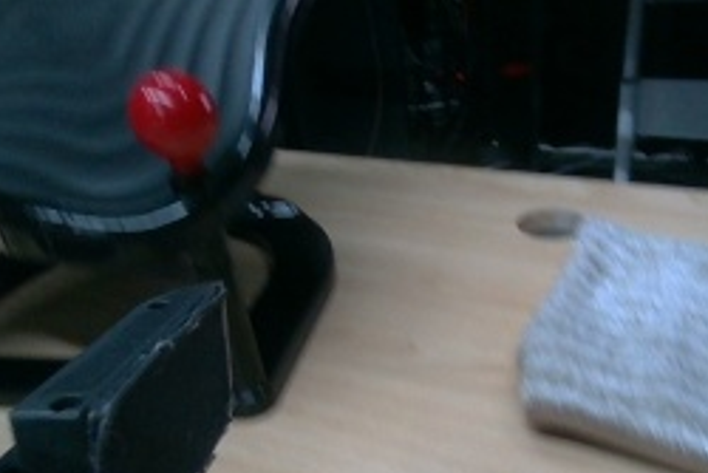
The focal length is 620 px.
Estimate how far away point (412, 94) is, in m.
1.76
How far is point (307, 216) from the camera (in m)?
0.45
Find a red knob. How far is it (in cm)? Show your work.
Pixel: (171, 103)
Edge pixels: (150, 150), (202, 86)
Apparent size = sqrt((202 - 150)**2 + (150 - 86)**2) = 82 px
True size ~ 2.9 cm
Distance from the camera = focal length * true size / apparent size = 620 * 2.9 / 82 = 21.9 cm
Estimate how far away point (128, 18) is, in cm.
31.9
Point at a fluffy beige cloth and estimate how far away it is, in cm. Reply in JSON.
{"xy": [632, 329], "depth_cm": 28.1}
